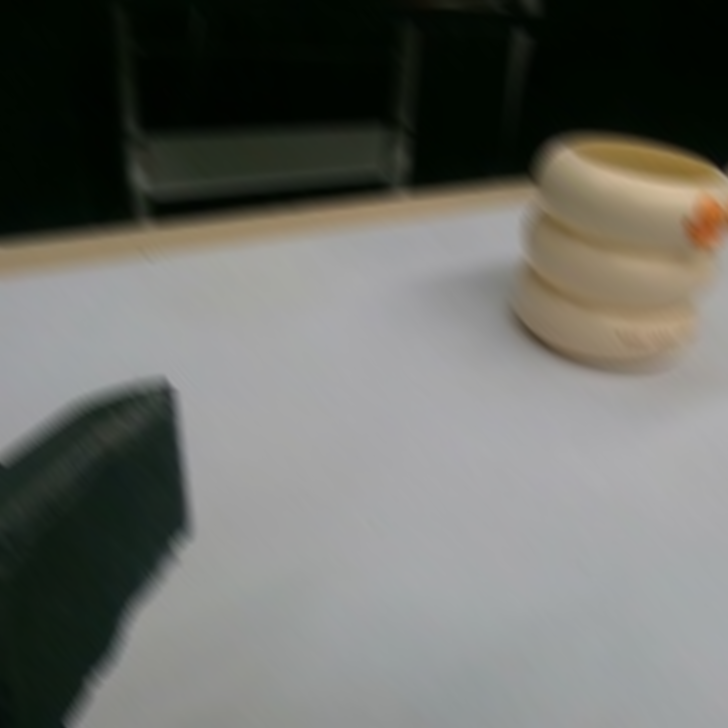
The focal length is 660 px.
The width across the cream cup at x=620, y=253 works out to 10 cm.
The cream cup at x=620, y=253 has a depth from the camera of 32 cm.
